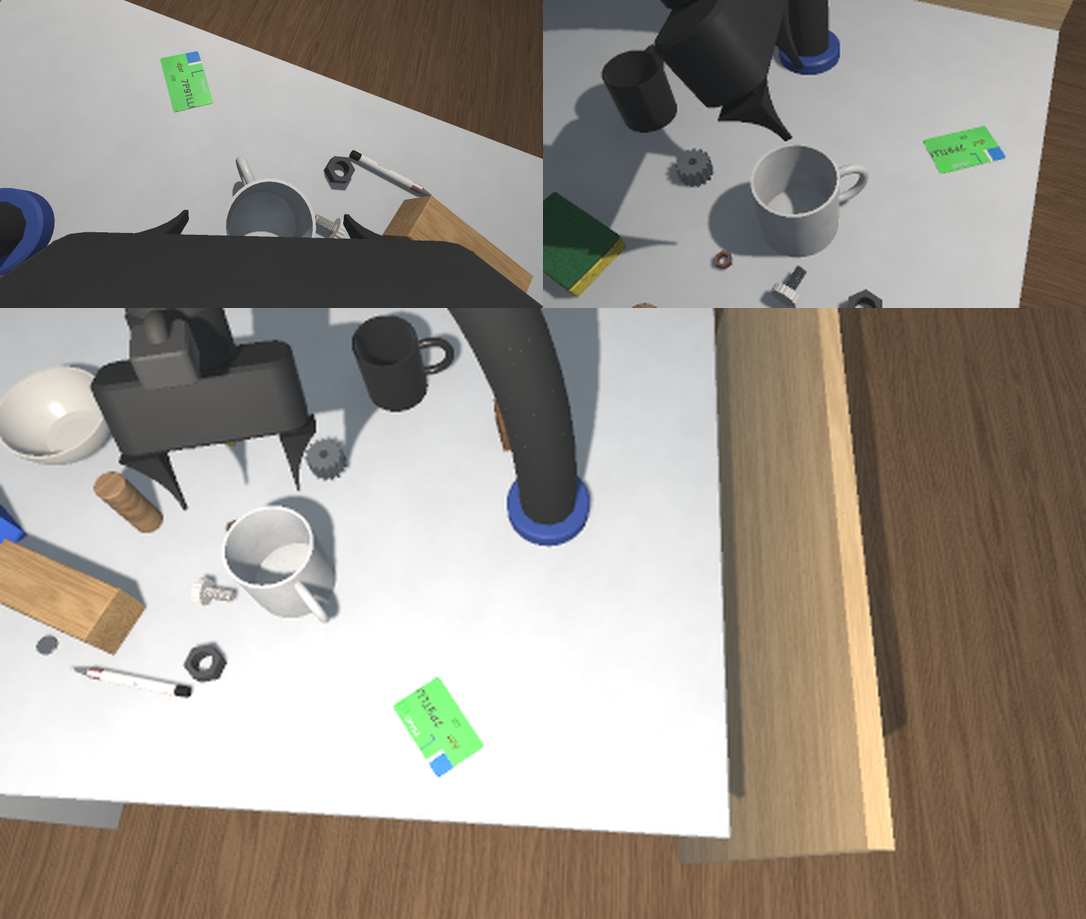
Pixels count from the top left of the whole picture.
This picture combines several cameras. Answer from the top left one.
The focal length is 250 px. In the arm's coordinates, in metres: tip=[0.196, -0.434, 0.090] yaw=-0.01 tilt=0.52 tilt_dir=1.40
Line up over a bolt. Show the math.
Bolt: at (333, 227)
Spot straight below the gripper: (253, 221)
Gap right in the picture ≈ 0.095 m
Gap up in the picture ≈ -0.004 m
Picture right, in the arm's axes = (cos(yaw), sin(yaw)) = (cos(-0.01), sin(-0.01)) = (1.000, -0.010)
Picture up, in the arm's axes = (-sin(yaw), cos(yaw)) = (0.010, 1.000)
Move = gap right × picture right + gap up × picture up = 0.095 × (1.000, -0.010) + (-0.004) × (0.010, 1.000) = (0.095, -0.005) m
Goal = tip + move = (0.196, -0.434) + (0.095, -0.005) = (0.291, -0.439) m
Distance to move = √(0.095² + (-0.005)²) = 0.095 m
Lined up already (within 0.02 m)? 0.095 ≥ 0.02, so no
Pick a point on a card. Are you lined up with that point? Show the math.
Card: at (186, 81)
Spot straight below the gripper: (253, 221)
Gap right in the picture ≈ -0.101 m
Gap up in the picture ≈ 0.186 m
Picture right, in the arm's axes = (cos(yaw), sin(yaw)) = (cos(-0.01), sin(-0.01)) = (1.000, -0.010)
Picture up, in the arm's axes = (-sin(yaw), cos(yaw)) = (0.010, 1.000)
Move = gap right × picture right + gap up × picture up = -0.101 × (1.000, -0.010) + 0.186 × (0.010, 1.000) = (-0.099, 0.187) m
Goal = tip + move = (0.196, -0.434) + (-0.099, 0.187) = (0.097, -0.247) m
Distance to move = √((-0.099)² + 0.187²) = 0.212 m
Lined up (within 0.02 m)? 0.212 ≥ 0.02, so no
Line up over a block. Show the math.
Block: at (451, 228)
Spot straight below the gripper: (253, 221)
Gap right in the picture ≈ 0.219 m
Gap up in the picture ≈ -0.003 m
Picture right, in the arm's axes = (cos(yaw), sin(yaw)) = (cos(-0.01), sin(-0.01)) = (1.000, -0.010)
Picture up, in the arm's axes = (-sin(yaw), cos(yaw)) = (0.010, 1.000)
Move = gap right × picture right + gap up × picture up = 0.219 × (1.000, -0.010) + (-0.003) × (0.010, 1.000) = (0.219, -0.005) m
Goal = tip + move = (0.196, -0.434) + (0.219, -0.005) = (0.415, -0.439) m
Distance to move = √(0.219² + (-0.005)²) = 0.219 m
Lined up already (within 0.02 m)? 0.219 ≥ 0.02, so no
